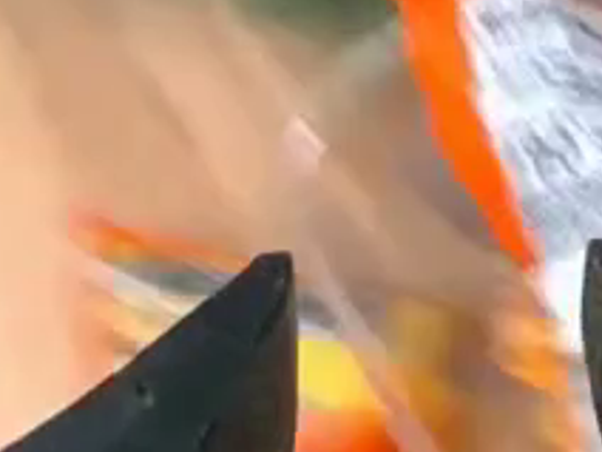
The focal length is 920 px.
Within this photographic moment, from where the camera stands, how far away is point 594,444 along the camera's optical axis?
0.155m

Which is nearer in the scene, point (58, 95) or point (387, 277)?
point (387, 277)

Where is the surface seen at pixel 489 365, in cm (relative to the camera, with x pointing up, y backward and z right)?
(-3.8, -25.8, 5.3)

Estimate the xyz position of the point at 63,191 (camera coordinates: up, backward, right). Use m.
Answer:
(0.013, -0.348, -0.088)

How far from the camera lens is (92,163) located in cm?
34.6

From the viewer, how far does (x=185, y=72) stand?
0.340m

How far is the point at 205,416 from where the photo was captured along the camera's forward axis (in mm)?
68

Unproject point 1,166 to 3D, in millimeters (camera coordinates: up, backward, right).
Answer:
(24, -367, -118)

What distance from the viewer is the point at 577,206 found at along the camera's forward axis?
0.473 feet

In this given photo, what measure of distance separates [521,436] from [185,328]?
18.4 centimetres

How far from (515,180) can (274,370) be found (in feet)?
0.247

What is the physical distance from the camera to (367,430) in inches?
9.30

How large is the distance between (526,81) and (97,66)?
0.244 metres

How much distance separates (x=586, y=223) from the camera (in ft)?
0.470

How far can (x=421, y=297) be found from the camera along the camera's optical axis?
27.2 centimetres

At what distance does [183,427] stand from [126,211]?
27.2 centimetres

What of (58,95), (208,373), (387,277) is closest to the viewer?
(208,373)

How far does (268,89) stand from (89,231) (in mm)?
83

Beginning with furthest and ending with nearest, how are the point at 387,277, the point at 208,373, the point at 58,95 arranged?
1. the point at 58,95
2. the point at 387,277
3. the point at 208,373

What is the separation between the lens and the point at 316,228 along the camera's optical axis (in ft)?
0.970

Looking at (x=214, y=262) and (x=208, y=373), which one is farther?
(x=214, y=262)

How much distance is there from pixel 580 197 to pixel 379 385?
0.378 ft
